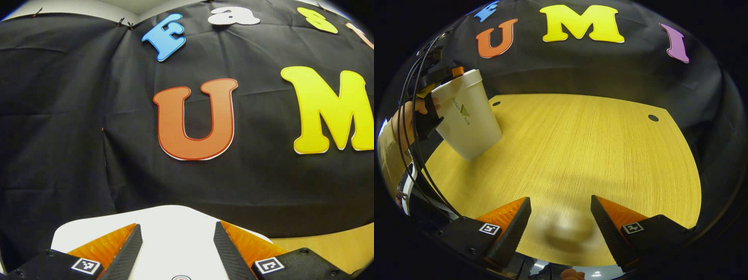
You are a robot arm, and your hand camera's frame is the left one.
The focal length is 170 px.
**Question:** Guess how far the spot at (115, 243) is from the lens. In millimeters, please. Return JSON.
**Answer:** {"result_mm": 91}

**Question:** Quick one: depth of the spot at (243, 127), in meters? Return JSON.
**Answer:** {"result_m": 0.452}

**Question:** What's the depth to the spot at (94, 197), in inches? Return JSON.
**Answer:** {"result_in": 22.6}

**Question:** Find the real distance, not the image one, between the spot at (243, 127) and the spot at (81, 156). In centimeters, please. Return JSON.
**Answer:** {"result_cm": 63.0}

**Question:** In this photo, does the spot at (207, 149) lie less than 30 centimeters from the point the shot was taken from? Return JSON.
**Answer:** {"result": false}

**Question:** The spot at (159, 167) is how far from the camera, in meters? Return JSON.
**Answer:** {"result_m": 0.554}

